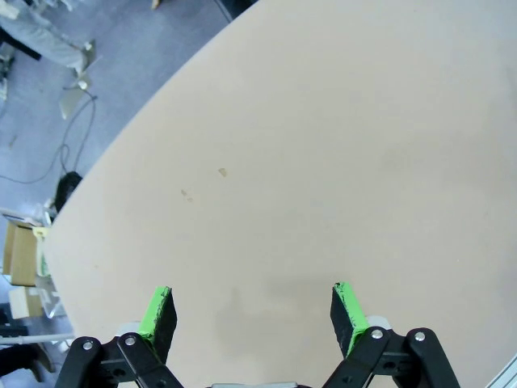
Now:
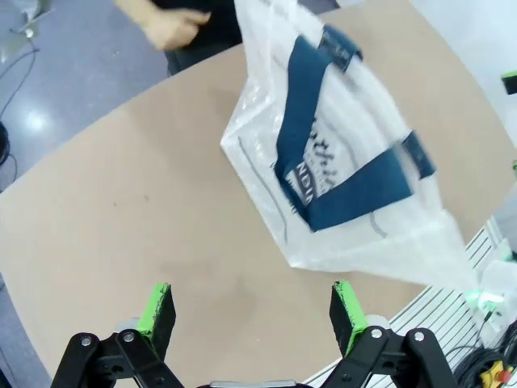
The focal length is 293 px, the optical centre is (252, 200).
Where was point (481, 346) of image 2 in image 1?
out of view
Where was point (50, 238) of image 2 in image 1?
[111, 253]
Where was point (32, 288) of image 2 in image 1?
[98, 320]
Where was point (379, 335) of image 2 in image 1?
on the gripper
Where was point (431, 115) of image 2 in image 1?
out of view
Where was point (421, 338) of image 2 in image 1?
on the gripper
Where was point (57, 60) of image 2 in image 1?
[118, 100]
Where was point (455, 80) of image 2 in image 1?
out of view
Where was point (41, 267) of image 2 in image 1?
[105, 292]
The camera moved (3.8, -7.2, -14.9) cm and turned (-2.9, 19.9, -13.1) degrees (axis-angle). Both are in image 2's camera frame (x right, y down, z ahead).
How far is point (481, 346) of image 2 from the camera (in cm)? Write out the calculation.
Same point in image 1: out of view, so can't triangulate
Depth ~ 55.7 cm
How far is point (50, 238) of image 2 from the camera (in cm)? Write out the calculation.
Same point in image 1: (111, 253)
Lens distortion: too large to triangulate
Depth ~ 43.1 cm
